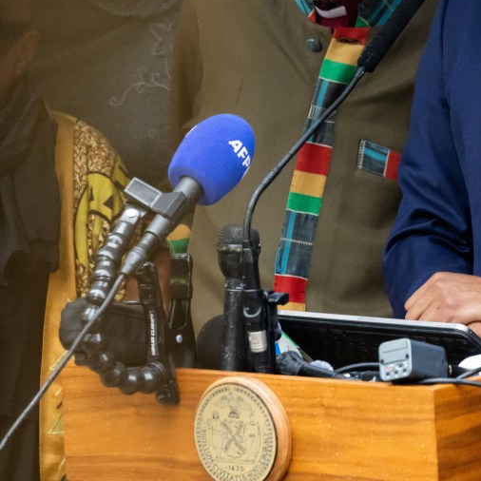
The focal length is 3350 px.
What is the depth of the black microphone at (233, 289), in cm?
577.0
